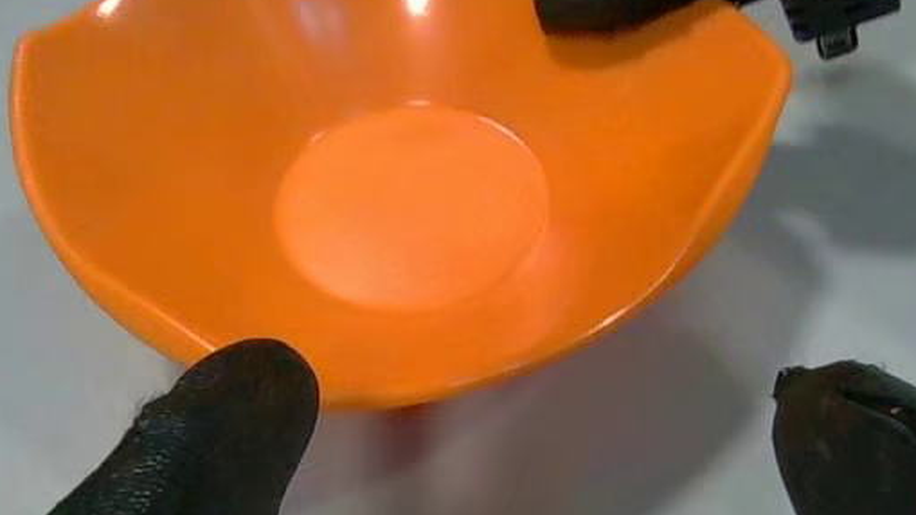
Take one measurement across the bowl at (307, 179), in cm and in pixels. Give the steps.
True size ~ 17.5 cm
Opposite edges: (78, 280), (718, 1)
Size in pixels = sqrt((718 - 78)**2 + (280 - 1)**2) = 698 px
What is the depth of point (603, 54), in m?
0.23
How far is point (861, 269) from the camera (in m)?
0.22
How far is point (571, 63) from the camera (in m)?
0.24
